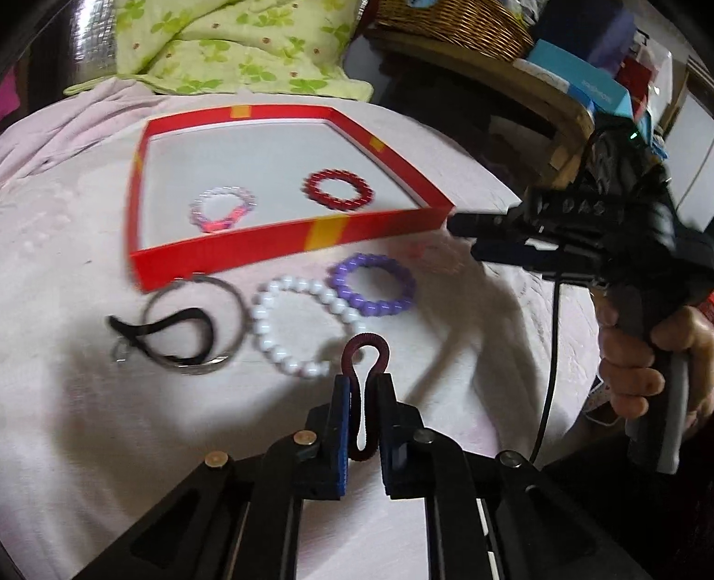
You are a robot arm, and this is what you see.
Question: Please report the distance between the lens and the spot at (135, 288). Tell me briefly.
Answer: 141 millimetres or so.

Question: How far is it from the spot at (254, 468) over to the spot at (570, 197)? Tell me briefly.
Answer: Close to 164 millimetres.

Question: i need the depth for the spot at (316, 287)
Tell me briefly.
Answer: Depth: 173 millimetres.

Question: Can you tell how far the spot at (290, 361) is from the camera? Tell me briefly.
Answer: Looks like 140 millimetres.

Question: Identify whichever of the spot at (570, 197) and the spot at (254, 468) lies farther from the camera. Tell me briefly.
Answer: Probably the spot at (570, 197).

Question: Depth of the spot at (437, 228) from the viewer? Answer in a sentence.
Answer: It's 269 millimetres away.

